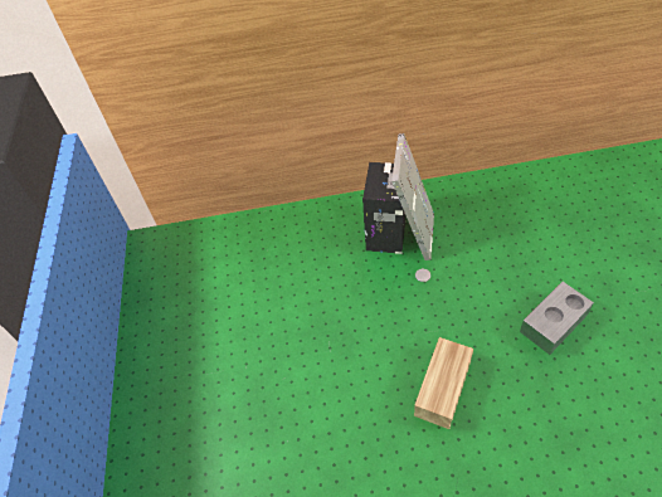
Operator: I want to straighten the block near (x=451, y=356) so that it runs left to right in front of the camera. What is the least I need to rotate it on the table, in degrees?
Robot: 66°
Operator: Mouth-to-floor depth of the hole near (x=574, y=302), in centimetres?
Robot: 1 cm
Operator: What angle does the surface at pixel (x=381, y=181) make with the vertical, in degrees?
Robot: 90°
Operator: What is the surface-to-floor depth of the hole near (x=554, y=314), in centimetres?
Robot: 1 cm
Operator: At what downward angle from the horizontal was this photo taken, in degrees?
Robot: 52°
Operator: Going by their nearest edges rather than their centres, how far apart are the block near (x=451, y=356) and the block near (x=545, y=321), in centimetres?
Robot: 9 cm
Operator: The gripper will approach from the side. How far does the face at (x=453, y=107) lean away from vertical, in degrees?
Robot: 0°
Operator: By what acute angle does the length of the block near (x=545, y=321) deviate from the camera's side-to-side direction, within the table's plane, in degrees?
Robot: 41°
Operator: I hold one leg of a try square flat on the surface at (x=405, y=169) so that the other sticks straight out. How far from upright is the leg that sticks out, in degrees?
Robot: 72°
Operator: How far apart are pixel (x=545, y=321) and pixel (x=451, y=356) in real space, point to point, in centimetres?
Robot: 14 cm
